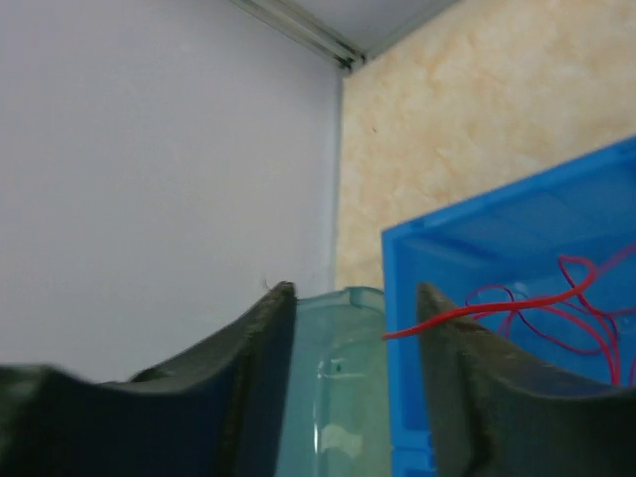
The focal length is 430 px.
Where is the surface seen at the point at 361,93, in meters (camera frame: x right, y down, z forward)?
(0.059, -0.195, 0.576)

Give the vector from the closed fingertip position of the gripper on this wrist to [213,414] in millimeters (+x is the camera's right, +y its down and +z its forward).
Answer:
(-29, 8, -82)

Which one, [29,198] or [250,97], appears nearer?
[29,198]

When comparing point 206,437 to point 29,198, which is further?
point 29,198

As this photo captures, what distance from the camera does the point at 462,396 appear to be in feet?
0.266

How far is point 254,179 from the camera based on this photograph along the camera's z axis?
53.5cm

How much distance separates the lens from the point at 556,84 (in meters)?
0.351

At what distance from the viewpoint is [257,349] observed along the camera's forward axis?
3.66 inches

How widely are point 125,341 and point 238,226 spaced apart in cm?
17.0

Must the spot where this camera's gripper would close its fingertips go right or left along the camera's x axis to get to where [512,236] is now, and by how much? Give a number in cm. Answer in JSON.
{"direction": "right", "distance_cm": 12.7}

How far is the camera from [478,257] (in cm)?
34.7

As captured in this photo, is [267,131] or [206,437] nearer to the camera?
[206,437]

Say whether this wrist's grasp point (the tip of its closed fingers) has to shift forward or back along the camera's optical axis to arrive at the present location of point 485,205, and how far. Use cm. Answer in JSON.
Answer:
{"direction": "forward", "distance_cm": 10.9}

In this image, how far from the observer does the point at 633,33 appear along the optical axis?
0.309 metres

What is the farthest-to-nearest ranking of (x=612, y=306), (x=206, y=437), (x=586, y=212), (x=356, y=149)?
(x=356, y=149) → (x=612, y=306) → (x=586, y=212) → (x=206, y=437)

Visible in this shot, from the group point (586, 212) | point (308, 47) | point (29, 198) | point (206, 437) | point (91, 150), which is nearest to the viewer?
point (206, 437)

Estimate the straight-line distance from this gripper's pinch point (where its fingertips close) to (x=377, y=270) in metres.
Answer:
0.337

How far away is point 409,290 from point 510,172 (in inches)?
6.14

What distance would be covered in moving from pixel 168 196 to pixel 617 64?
0.430 m

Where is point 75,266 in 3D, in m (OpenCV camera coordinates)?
(-0.217, 0.025, 0.403)

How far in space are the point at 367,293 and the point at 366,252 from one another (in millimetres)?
136

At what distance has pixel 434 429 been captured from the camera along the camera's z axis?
0.365 feet

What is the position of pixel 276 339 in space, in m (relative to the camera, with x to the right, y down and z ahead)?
(-0.010, 0.026, 0.112)

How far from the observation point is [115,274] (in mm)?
422

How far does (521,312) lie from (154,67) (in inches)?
17.60

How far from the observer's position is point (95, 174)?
1.403 feet

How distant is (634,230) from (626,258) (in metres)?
0.021
